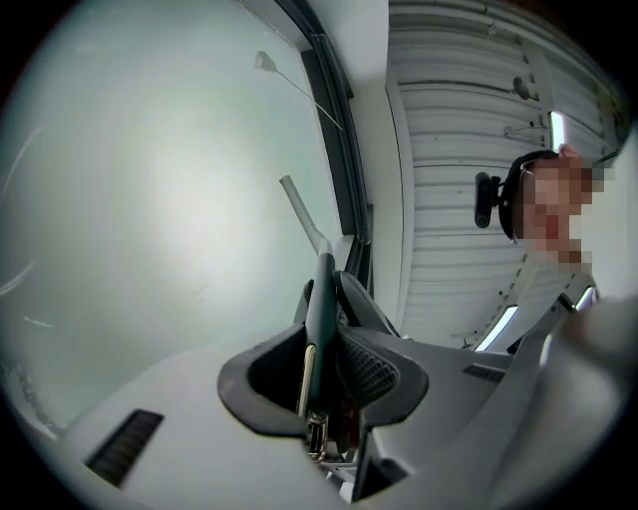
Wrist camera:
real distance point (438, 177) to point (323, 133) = 131.6 centimetres
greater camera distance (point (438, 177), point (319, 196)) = point (438, 177)
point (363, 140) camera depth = 98.6 centimetres
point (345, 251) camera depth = 52.1 centimetres
